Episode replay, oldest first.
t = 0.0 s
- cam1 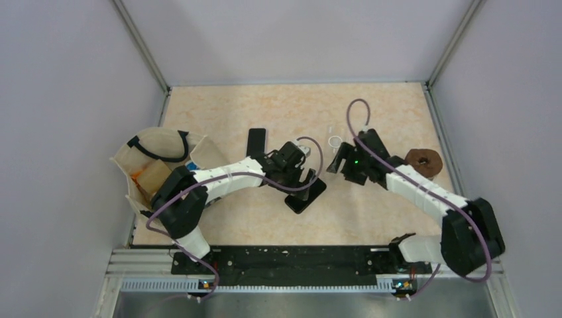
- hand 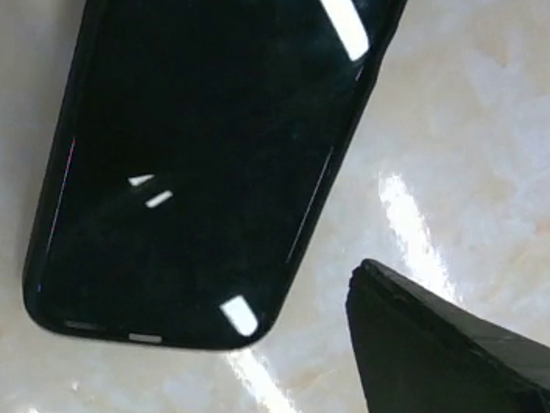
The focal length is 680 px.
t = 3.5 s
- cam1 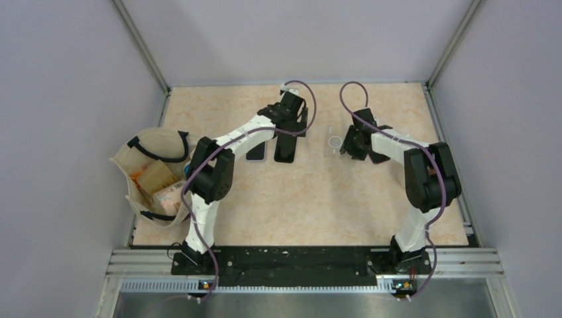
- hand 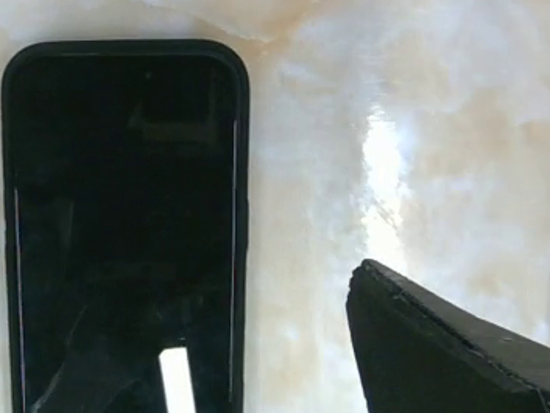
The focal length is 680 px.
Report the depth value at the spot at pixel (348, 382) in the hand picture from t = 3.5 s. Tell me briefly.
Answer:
Close to 9.5 inches.
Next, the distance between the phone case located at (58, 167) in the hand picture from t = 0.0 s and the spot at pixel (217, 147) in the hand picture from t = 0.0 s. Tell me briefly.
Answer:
The distance is about 1.6 inches.
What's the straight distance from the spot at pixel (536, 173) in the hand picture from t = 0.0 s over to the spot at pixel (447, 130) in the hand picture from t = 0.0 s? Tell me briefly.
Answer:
My estimate is 1.6 inches.
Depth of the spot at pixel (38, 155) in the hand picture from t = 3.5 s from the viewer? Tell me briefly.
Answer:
Around 7.9 inches.
